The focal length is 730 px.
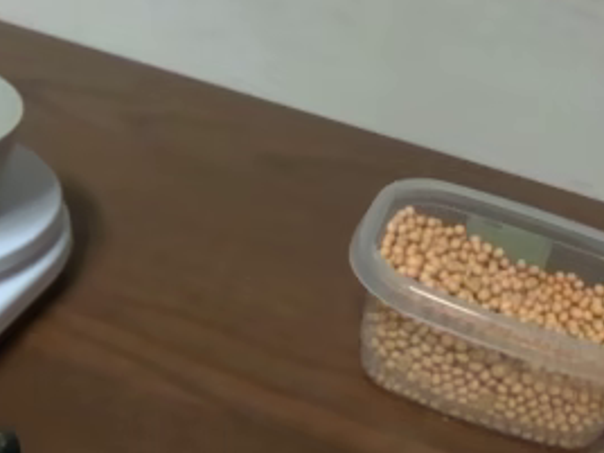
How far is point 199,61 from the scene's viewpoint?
627 millimetres

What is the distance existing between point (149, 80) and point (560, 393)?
1.411 ft

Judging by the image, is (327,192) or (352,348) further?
(327,192)

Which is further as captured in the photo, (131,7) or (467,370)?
(131,7)

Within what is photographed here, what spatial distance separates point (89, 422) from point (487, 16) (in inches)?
16.22

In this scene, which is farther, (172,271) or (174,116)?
(174,116)

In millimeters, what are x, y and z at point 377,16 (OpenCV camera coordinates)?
(61, -163, 572)

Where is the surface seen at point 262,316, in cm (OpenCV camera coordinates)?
(-1.9, 4.7, 38.2)

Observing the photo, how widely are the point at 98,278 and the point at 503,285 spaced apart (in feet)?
0.67

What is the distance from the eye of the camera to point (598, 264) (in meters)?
0.37

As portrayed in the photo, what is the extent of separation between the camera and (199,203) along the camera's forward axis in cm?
46.6

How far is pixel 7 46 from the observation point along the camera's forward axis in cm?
62.0

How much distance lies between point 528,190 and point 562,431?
0.29 m

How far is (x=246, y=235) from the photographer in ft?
1.46

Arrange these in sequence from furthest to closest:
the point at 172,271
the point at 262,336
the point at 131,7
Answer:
the point at 131,7
the point at 172,271
the point at 262,336

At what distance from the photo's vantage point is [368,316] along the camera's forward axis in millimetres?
339

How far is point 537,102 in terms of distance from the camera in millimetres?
571

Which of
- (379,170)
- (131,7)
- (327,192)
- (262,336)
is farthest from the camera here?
(131,7)

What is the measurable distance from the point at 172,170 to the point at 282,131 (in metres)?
0.11

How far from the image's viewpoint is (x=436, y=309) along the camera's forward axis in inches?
11.70

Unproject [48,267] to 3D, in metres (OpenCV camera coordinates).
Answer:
(-0.115, 0.019, 0.353)

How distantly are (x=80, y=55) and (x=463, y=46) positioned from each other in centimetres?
31.4

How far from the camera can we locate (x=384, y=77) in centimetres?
59.3
